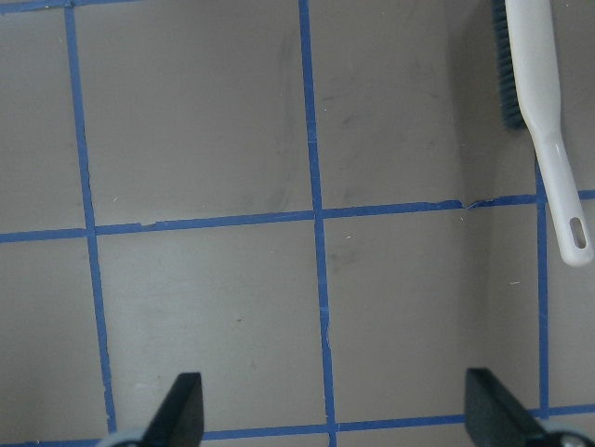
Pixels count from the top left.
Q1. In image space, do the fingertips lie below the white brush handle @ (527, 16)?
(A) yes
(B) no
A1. (A)

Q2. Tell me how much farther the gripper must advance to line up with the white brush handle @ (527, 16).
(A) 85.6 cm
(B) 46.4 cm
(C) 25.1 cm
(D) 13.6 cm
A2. (C)

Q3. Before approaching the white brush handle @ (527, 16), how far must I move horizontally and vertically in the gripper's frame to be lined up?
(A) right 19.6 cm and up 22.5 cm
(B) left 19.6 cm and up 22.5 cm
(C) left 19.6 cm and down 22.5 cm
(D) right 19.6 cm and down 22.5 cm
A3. (A)

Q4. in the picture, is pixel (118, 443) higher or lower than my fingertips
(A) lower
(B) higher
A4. (A)

